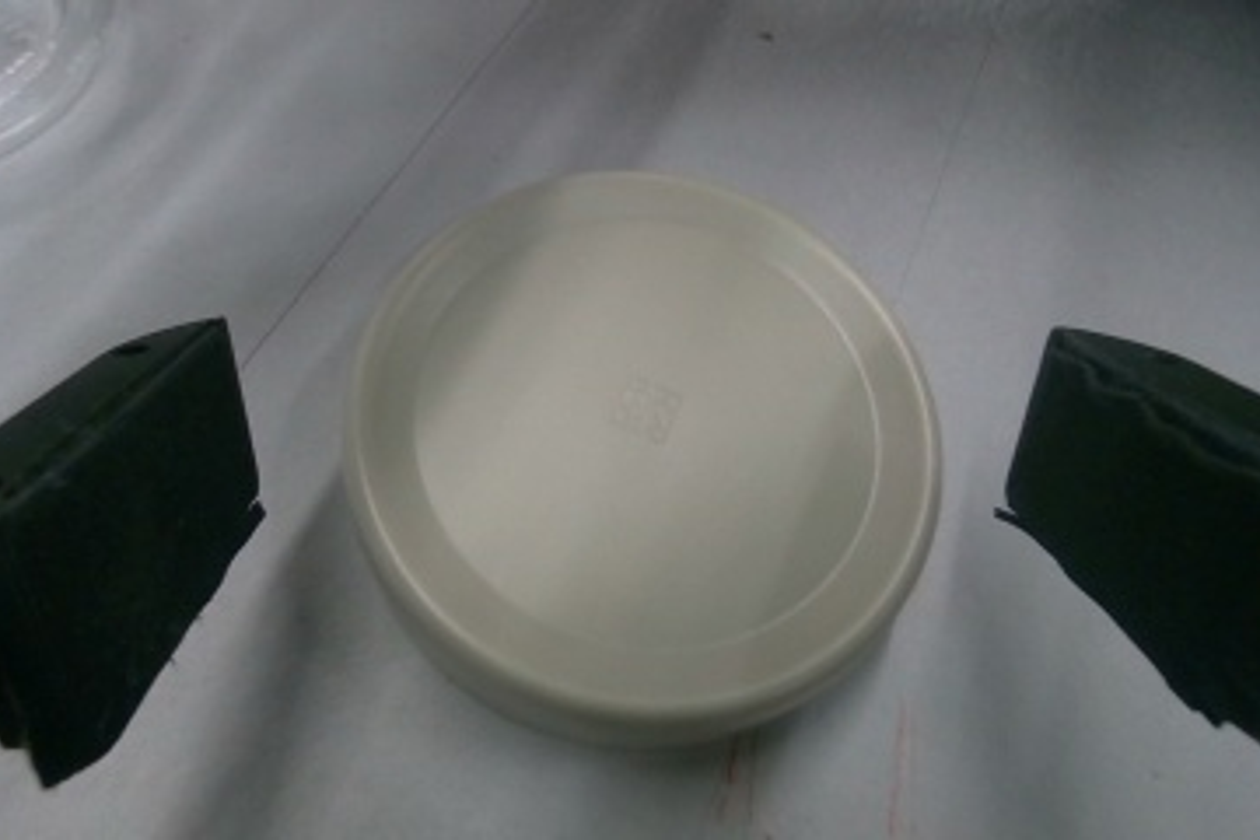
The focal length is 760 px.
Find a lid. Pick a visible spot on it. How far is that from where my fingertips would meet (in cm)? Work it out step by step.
Where the fingertips would meet: at (618, 387), depth ~ 10.8 cm
Lid: at (642, 449), depth ~ 10.4 cm
Forward = object depth - fingertip depth = 10.4 - 10.8 = -0.4 cm
Right of the fingertips ~ 0.3 cm
Down from the fingertips ~ 0.9 cm
Total distance = sqrt(forward**2 + right**2 + down**2) = sqrt((-0.4)**2 + 0.3**2 + 0.9**2) = 1.0 cm
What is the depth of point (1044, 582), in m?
0.120
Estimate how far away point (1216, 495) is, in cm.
6.4
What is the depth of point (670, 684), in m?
0.090
